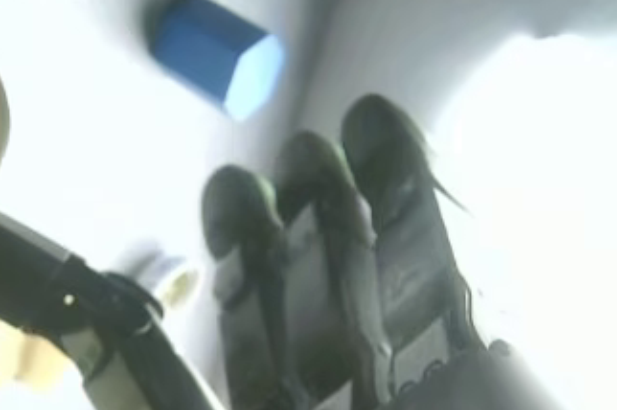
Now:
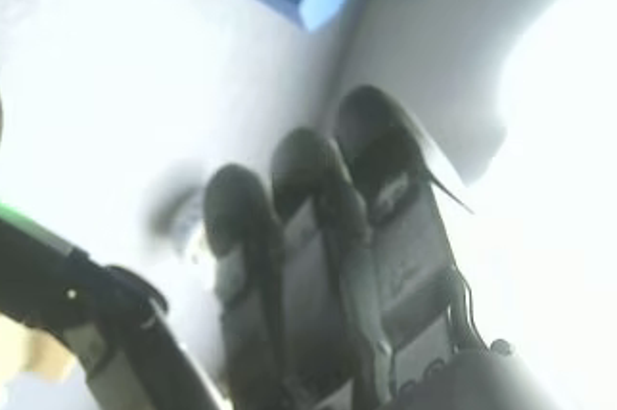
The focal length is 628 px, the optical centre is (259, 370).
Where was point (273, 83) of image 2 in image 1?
[223, 156]
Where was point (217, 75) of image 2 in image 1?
[164, 157]
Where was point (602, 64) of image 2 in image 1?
[529, 128]
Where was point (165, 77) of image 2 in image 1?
[111, 165]
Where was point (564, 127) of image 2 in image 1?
[501, 185]
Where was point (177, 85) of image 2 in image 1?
[123, 170]
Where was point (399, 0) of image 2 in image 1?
[342, 72]
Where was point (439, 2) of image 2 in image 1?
[378, 74]
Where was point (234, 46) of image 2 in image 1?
[179, 130]
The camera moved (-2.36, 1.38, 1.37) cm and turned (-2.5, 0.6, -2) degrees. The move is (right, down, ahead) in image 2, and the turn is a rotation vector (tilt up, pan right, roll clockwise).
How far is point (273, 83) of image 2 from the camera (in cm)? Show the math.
Same point in image 1: (223, 156)
Lens distortion: small
Corrected for the turn = (223, 156) rotated by (2.5, -0.6, 2) degrees = (224, 124)
Disparity in x = 224 - 273 = -49 px
Pixels from centre = 224 - 259 = -35 px
Depth = (focal length * move right - pixels from centre * move ahead) / disparity = (628 * (-2.36) - (-35) * 1.37) / (-49) = (-1482.08 - (-47.95)) / (-49) = -1434.13 / (-49) = 29.3 cm
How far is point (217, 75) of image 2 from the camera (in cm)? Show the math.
Same point in image 1: (164, 157)
Lens distortion: small
Corrected for the turn = (164, 157) rotated by (2.5, -0.6, 2) degrees = (164, 122)
Disparity in x = 164 - 217 = -53 px
Pixels from centre = 164 - 259 = -95 px
Depth = (focal length * move right - pixels from centre * move ahead) / disparity = (628 * (-2.36) - (-95) * 1.37) / (-53) = (-1482.08 - (-130.15)) / (-53) = -1351.93 / (-53) = 25.5 cm
